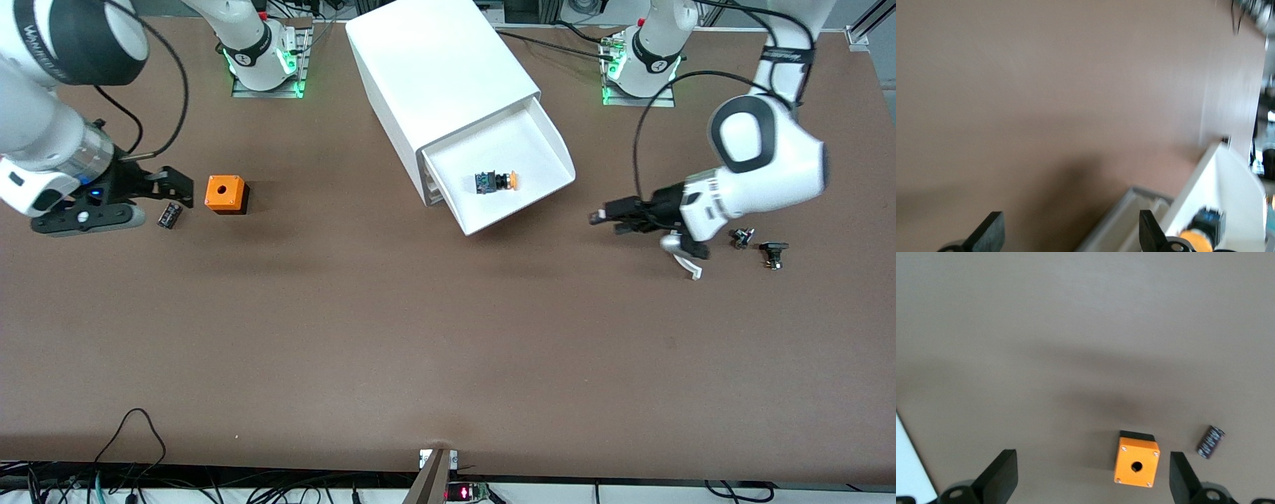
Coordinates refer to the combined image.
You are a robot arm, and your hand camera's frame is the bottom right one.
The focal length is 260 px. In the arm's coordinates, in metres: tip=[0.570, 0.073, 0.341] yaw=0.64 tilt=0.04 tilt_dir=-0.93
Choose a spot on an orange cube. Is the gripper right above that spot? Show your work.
Orange cube: at (1136, 459)
Spot straight below the gripper: (1105, 366)
Gap right in the image ≈ 0.054 m
Gap up in the image ≈ -0.162 m
Image right, in the arm's axes = (cos(yaw), sin(yaw)) = (cos(0.64), sin(0.64)) = (0.802, 0.597)
Image up, in the arm's axes = (-sin(yaw), cos(yaw)) = (-0.597, 0.802)
Move = gap right × image right + gap up × image up = 0.054 × (0.802, 0.597) + (-0.162) × (-0.597, 0.802) = (0.140, -0.098) m
New position = tip + move = (0.570, 0.073) + (0.140, -0.098) = (0.710, -0.025) m
Length of the move = √(0.140² + (-0.098)²) = 0.171 m
Lined up (within 0.02 m)? 0.171 ≥ 0.02, so no
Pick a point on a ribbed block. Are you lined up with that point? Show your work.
Ribbed block: at (1210, 441)
Spot straight below the gripper: (1105, 366)
Gap right in the image ≈ 0.204 m
Gap up in the image ≈ -0.151 m
Image right, in the arm's axes = (cos(yaw), sin(yaw)) = (cos(0.64), sin(0.64)) = (0.802, 0.597)
Image up, in the arm's axes = (-sin(yaw), cos(yaw)) = (-0.597, 0.802)
Move = gap right × image right + gap up × image up = 0.204 × (0.802, 0.597) + (-0.151) × (-0.597, 0.802) = (0.254, 0.001) m
New position = tip + move = (0.570, 0.073) + (0.254, 0.001) = (0.824, 0.074) m
Length of the move = √(0.254² + 0.001²) = 0.254 m
Lined up (within 0.02 m)? 0.254 ≥ 0.02, so no
